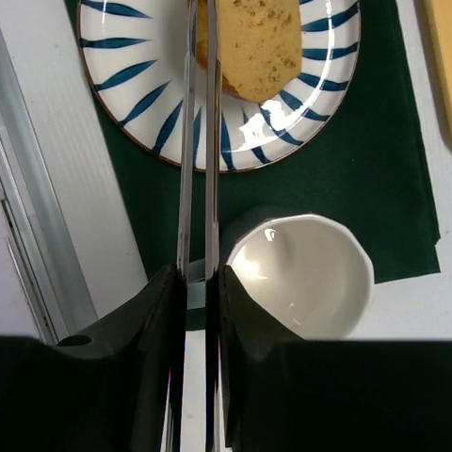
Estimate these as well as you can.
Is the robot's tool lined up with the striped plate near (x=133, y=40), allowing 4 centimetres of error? no
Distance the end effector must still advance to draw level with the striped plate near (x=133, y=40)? Along the gripper's pointing direction, the striped plate near (x=133, y=40) lies ahead of the fingertips by 19.6 centimetres.
